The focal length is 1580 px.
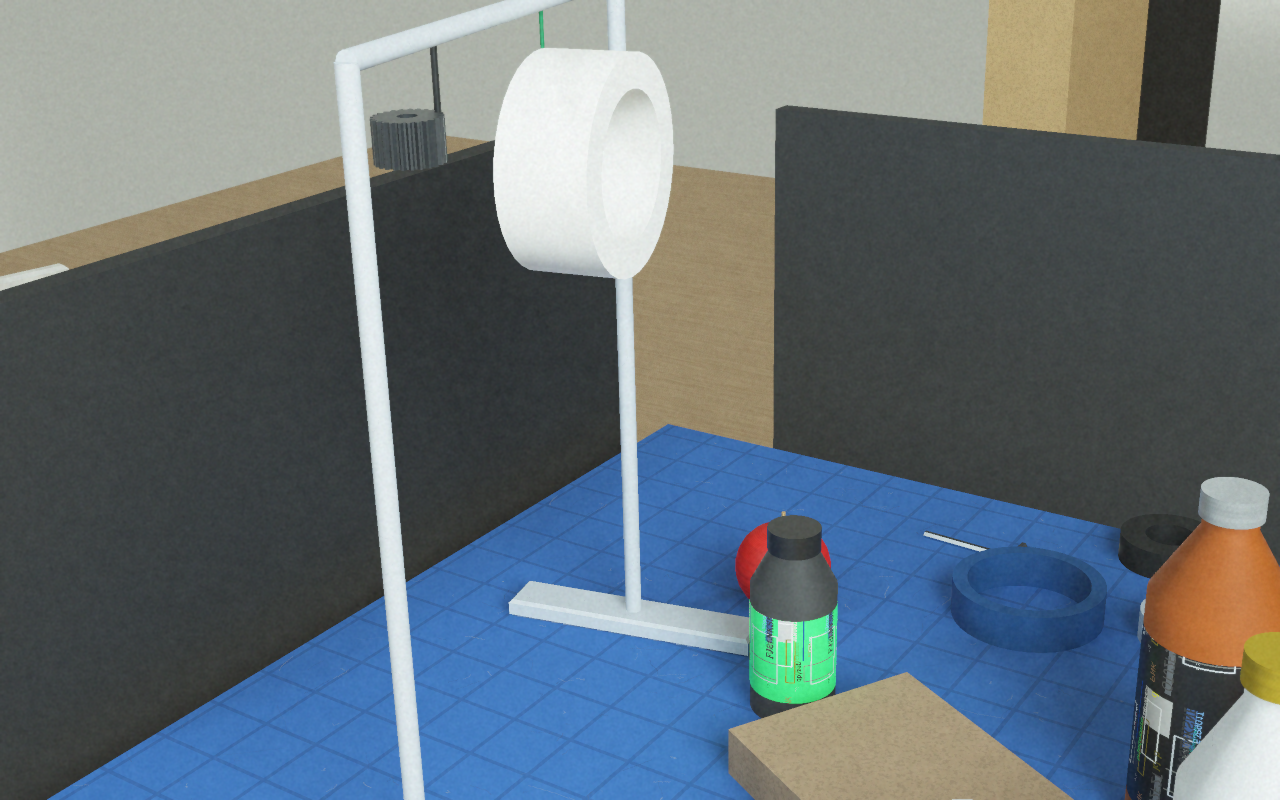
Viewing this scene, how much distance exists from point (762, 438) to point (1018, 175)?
7.982ft

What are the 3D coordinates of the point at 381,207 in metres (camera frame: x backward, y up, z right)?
(-1.035, 0.126, -0.169)

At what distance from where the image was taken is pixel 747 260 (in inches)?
198.53

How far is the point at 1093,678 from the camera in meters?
0.93

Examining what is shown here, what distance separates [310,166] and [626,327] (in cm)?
574.0

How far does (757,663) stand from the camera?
0.89 meters

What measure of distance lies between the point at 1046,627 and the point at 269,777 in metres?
0.46

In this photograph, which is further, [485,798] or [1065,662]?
[1065,662]

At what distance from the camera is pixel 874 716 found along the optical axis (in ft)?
2.77

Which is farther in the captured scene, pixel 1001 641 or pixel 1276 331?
pixel 1276 331

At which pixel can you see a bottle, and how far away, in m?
(792, 619), 0.865 m

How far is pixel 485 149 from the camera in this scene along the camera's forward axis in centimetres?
112.1

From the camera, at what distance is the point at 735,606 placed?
1019mm

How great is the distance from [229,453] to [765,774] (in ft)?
1.26

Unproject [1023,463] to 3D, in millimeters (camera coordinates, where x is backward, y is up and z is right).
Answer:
(-1358, -54, 329)

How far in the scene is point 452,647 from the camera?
0.98 metres

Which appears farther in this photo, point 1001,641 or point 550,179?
point 1001,641

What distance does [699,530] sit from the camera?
1123mm
